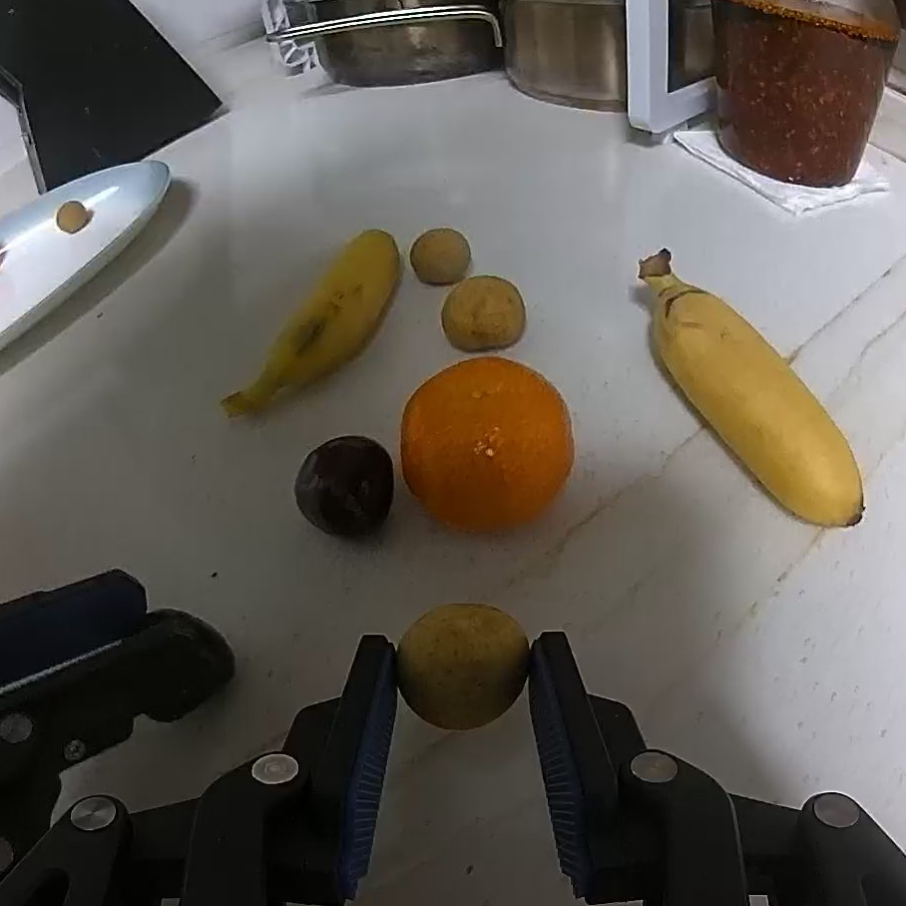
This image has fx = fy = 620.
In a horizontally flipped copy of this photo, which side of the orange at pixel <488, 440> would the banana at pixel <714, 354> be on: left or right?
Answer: left
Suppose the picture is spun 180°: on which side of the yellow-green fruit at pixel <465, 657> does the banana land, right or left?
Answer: left
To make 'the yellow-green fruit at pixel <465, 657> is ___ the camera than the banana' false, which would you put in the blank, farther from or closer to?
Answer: farther from
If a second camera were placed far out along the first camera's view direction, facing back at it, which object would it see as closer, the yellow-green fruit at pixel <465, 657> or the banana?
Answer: the banana
